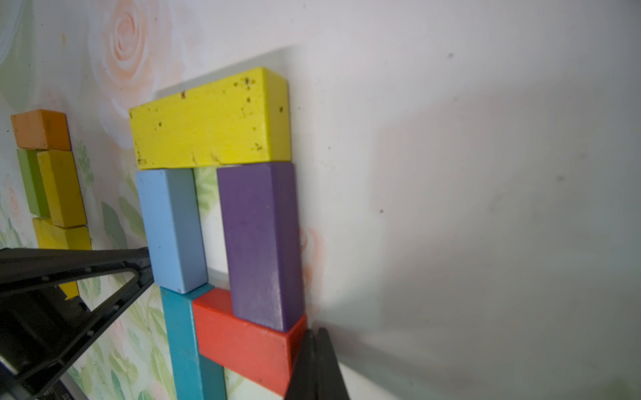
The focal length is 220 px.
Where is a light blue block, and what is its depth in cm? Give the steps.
Position in the image: (165, 186)
Endpoints: (163, 169), (181, 293)
Apparent size = √((181 − 163)² + (293 − 169)²) = 125 px
Actual size ≈ 6.1 cm
Distance = focal length × actual size / apparent size = 220 × 6.1 / 125 = 10.7 cm
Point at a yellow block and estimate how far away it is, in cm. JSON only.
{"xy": [223, 122], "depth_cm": 8.6}
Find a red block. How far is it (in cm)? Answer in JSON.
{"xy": [250, 349], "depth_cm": 10.0}
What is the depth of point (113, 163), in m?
0.164
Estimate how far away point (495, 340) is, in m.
0.069
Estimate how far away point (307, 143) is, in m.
0.087
